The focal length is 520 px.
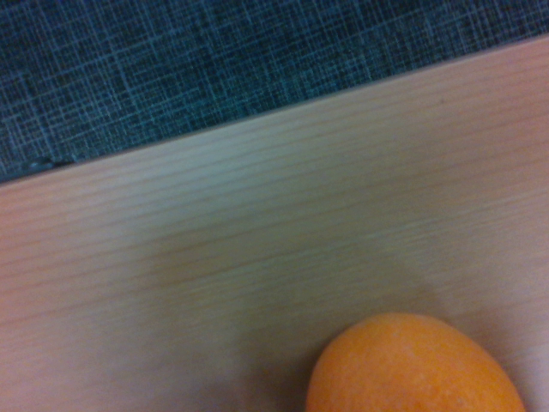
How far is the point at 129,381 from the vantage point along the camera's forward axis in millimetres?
115

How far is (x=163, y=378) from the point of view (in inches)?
4.53

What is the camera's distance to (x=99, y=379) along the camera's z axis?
0.376ft
